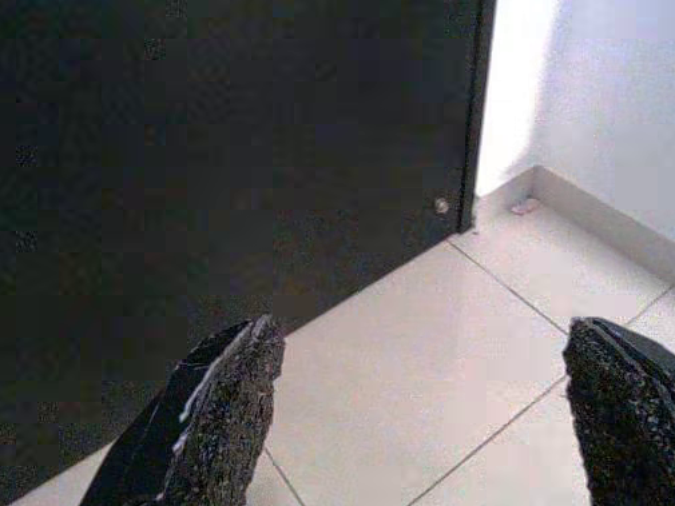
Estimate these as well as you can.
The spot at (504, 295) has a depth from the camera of 1.07 m.
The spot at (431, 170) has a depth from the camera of 1.04 m.
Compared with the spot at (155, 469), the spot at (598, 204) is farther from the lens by 1.06 m.
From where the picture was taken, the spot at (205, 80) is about 0.69 m away.
